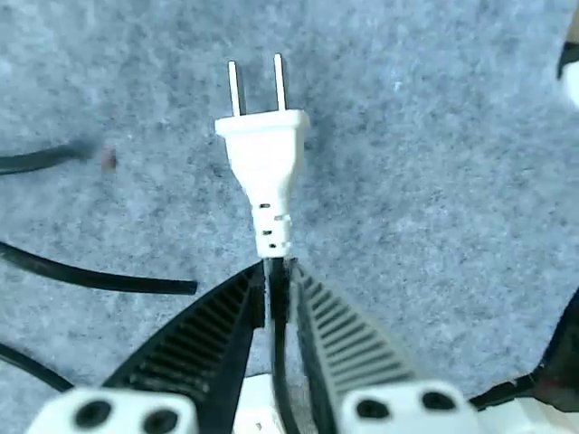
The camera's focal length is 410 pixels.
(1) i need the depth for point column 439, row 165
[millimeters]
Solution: about 125 mm
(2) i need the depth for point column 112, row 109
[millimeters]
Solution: about 114 mm
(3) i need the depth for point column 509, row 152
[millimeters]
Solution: about 122 mm
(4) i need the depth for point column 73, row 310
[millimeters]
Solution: about 158 mm
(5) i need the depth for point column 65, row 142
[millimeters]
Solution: about 119 mm
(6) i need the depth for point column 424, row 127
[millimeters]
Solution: about 118 mm
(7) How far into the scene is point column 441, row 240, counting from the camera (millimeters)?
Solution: about 141 mm
